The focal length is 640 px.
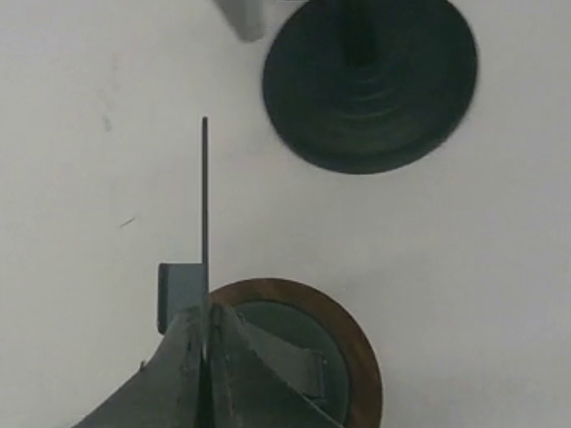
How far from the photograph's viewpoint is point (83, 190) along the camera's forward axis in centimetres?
36.9

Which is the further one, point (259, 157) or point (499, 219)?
point (259, 157)

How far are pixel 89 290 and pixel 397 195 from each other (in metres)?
0.171

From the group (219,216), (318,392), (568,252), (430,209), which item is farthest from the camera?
(219,216)

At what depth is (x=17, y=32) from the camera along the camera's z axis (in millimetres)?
429

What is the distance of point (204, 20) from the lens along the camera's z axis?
1.300 ft

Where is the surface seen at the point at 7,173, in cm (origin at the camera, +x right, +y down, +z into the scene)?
(-17.4, -2.5, 38.6)

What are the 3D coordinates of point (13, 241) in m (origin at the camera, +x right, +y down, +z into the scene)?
(-0.162, 0.016, 0.367)

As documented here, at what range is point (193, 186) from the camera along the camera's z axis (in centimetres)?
35.4

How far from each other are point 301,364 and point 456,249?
0.119 meters

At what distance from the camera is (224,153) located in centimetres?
35.8

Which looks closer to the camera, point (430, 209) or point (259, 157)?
point (430, 209)

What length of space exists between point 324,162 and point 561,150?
0.111m

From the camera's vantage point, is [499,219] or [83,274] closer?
[499,219]

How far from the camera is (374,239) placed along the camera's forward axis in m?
0.322

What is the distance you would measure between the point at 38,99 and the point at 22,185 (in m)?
0.060

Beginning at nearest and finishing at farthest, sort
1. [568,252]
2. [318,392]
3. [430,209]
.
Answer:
[318,392], [568,252], [430,209]

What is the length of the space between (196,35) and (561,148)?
0.213m

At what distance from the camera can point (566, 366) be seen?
283mm

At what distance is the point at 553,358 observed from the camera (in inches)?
11.23

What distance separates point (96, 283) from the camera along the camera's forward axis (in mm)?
344

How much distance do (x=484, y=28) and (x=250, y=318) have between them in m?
0.207

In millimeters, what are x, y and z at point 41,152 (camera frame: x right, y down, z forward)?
(-151, -38, 386)
